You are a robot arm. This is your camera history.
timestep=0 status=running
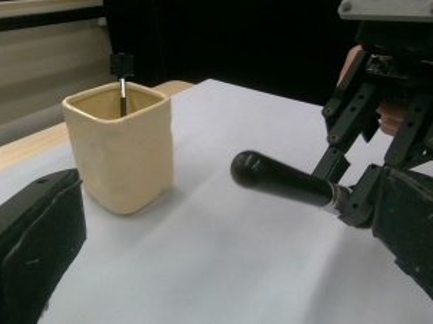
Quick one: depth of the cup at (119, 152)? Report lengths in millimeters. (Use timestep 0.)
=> Estimated at 269 mm.
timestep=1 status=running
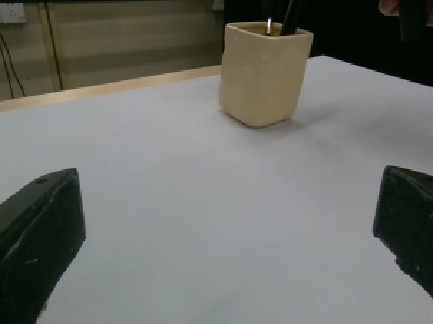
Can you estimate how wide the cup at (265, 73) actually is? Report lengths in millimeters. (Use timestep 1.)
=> 95 mm
